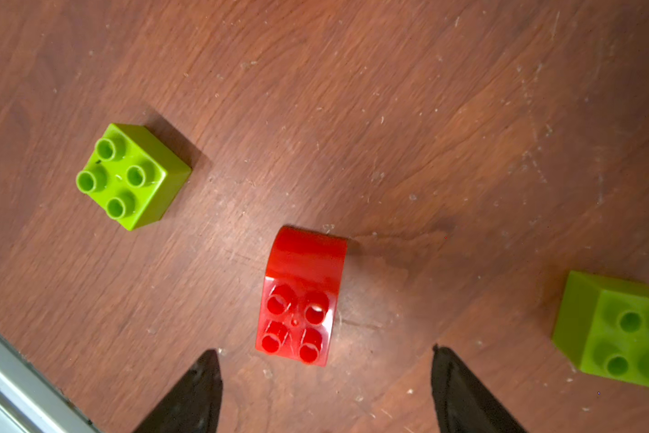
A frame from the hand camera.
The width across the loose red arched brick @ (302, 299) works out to 3.1cm.
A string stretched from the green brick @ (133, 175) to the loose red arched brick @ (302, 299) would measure 8.4cm.
